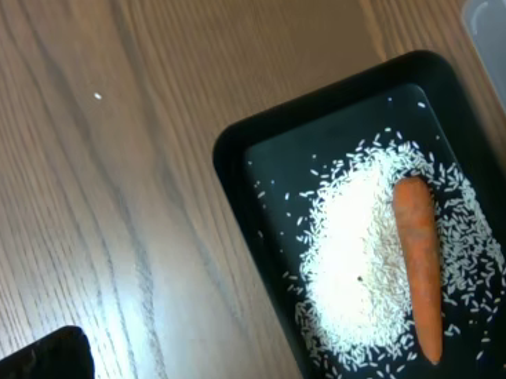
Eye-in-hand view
> Locate the black tray at column 279, row 142 first; is the carrot on its left or right side in the image?
Right.
> With respect to the picture, does the carrot head down or up to reach the black tray at column 279, row 142?
Up.
